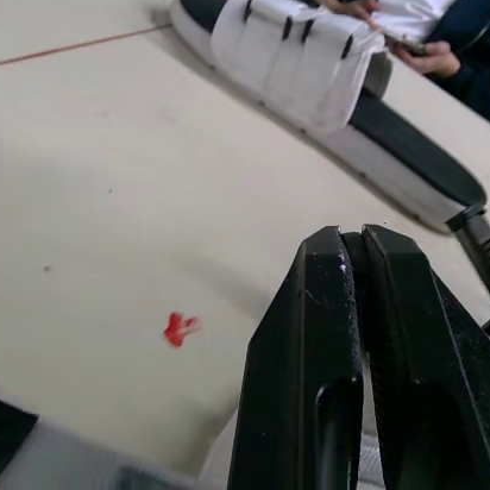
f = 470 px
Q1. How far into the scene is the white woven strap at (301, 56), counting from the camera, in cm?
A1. 30.1

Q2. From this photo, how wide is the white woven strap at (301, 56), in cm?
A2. 6.7

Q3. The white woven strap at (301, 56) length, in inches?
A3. 4.1

